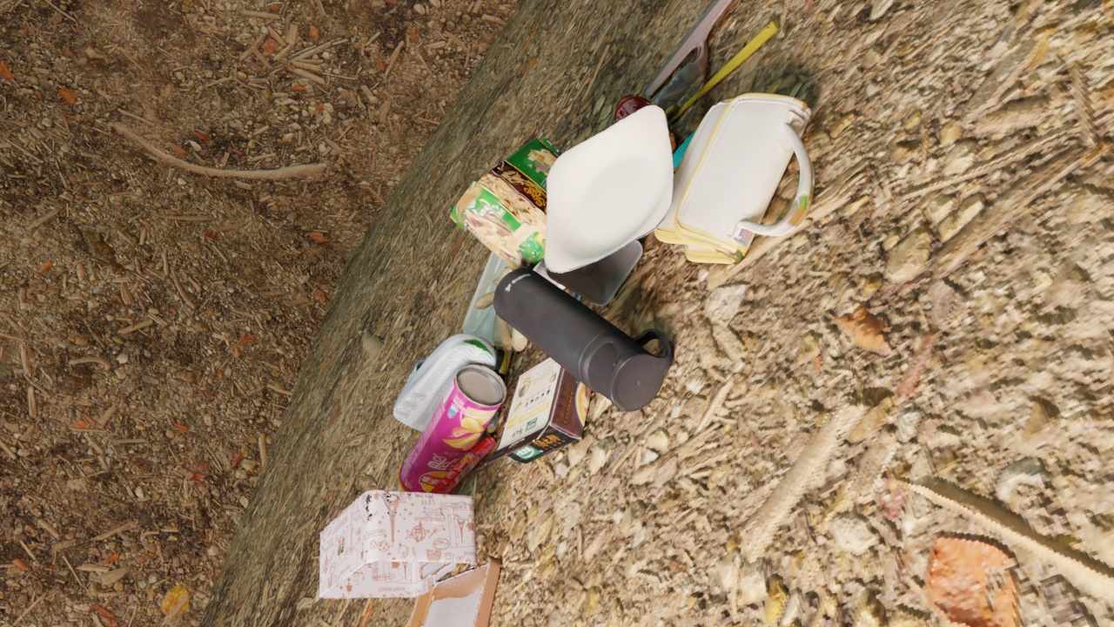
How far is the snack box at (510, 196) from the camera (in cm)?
94.4
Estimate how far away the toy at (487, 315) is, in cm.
115.6
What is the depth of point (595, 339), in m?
0.80
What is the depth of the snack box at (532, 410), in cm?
88.8
